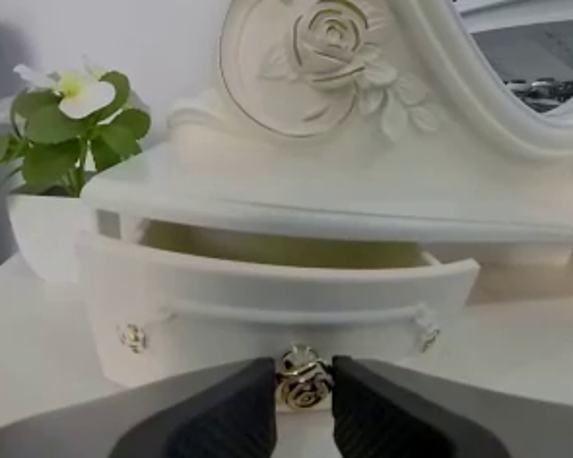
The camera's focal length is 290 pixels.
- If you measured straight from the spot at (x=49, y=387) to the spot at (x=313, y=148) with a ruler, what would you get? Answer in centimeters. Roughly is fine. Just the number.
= 24
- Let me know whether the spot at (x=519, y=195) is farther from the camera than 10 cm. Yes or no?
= yes
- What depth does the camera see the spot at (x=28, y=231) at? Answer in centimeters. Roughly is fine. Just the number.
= 16
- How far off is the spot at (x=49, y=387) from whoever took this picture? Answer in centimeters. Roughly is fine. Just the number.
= 11
